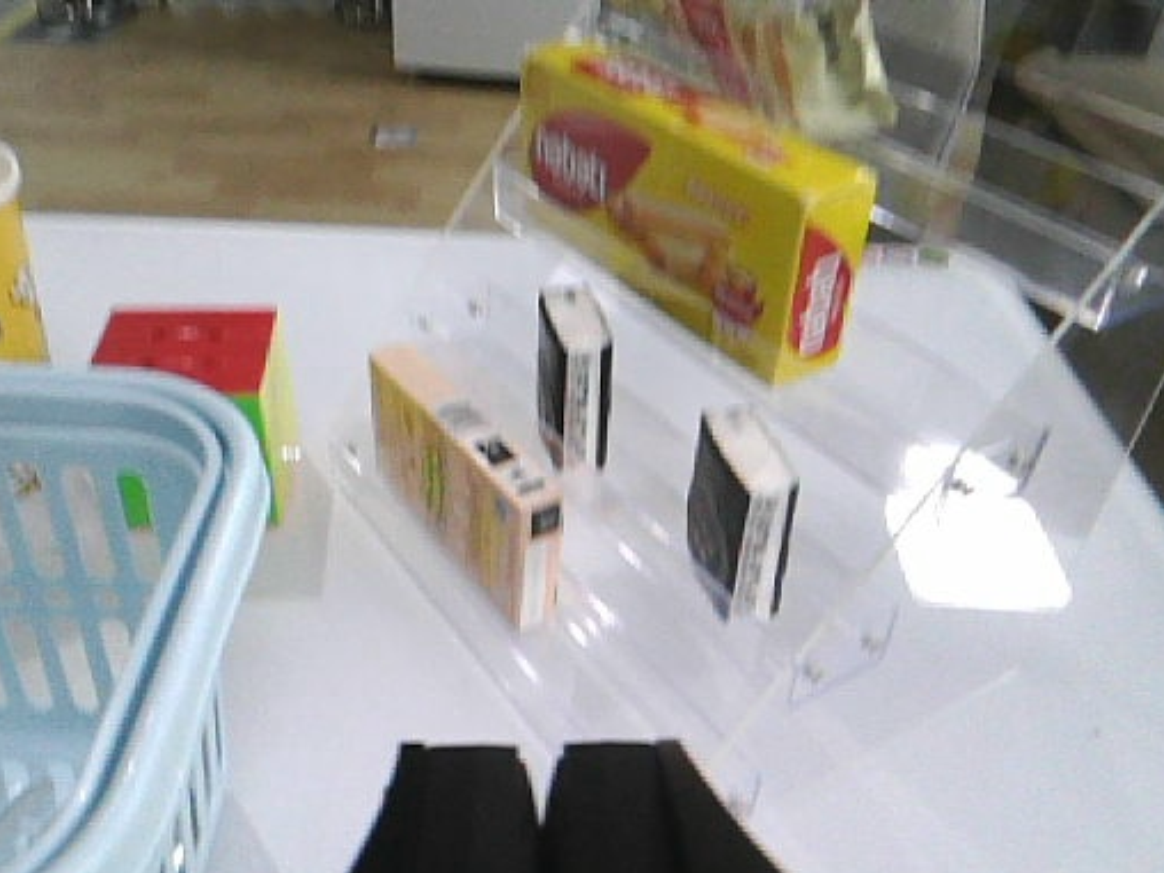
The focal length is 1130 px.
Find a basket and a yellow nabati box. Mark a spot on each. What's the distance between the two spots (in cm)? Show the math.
Basket: pixel (26, 544), depth ≈ 42.0 cm
Yellow nabati box: pixel (718, 211), depth ≈ 45.4 cm
Difference in the image plane ≈ 29.4 cm
Depth difference = 45.4 - 42.0 = 3.4 cm
Total distance = √(difference in the image plane² + depth difference²) = √(29.4² + 3.4²) = 29.6 cm
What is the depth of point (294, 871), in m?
0.456
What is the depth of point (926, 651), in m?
0.561
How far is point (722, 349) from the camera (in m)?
0.487
